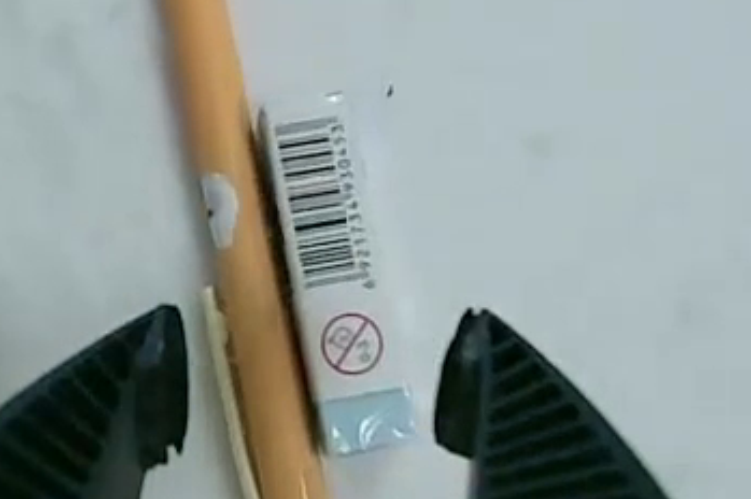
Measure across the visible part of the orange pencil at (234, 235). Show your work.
Physical span ≈ 1.0 cm
Edge pixels: (214, 240), (268, 229)
Span in pixels = √((268 − 214)² + (240 − 229)²) = 55 px
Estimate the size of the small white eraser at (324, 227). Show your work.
Physical span ≈ 6.2 cm
Edge pixels: (299, 104), (371, 447)
Span in pixels = √((371 − 299)² + (447 − 104)²) = 350 px
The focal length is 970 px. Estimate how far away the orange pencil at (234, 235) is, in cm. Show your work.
Distance from the camera = focal length × physical span / span in pixels = 970 × 1.0 / 55 = 17.6 cm
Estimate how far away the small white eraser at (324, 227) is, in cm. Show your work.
Distance from the camera = focal length × physical span / span in pixels = 970 × 6.2 / 350 = 17.2 cm
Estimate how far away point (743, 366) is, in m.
0.181
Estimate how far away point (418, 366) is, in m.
0.178
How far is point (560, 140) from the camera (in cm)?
19.2
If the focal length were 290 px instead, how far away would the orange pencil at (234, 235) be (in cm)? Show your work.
Distance from the camera = focal length × physical span / span in pixels = 290 × 1.0 / 55 = 5.3 cm
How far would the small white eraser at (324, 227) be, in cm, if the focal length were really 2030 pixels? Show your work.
Distance from the camera = focal length × physical span / span in pixels = 2030 × 6.2 / 350 = 36.0 cm
